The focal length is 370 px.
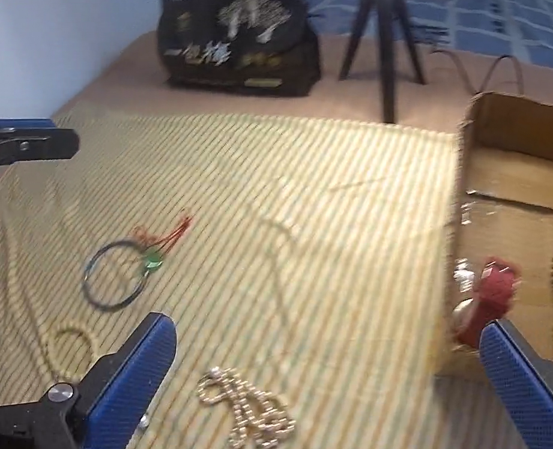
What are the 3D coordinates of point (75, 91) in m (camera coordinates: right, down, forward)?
(-0.397, -0.247, 0.606)

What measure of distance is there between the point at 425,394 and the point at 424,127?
0.290m

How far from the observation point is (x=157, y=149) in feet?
1.389

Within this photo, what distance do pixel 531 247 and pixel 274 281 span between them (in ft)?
0.691

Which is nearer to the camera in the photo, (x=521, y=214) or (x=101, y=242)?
(x=521, y=214)

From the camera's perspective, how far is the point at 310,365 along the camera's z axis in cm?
23.3

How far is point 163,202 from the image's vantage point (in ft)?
1.182

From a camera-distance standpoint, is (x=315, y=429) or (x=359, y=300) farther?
(x=359, y=300)

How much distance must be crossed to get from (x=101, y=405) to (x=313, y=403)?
17.7 centimetres

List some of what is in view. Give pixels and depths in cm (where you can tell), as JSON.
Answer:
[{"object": "pearl strand", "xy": [247, 410]}, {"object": "red watch", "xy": [493, 302], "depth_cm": 17.3}, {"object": "cardboard box", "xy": [460, 224]}]

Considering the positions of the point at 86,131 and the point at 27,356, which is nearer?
the point at 27,356

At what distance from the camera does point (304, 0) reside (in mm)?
384

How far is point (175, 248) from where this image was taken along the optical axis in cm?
31.7

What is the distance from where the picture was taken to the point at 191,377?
241mm

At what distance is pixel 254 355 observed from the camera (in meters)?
0.244

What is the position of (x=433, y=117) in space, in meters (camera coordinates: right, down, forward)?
(0.181, -0.124, 0.390)

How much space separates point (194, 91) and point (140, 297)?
1.091 feet

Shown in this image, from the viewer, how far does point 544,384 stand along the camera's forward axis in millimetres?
64
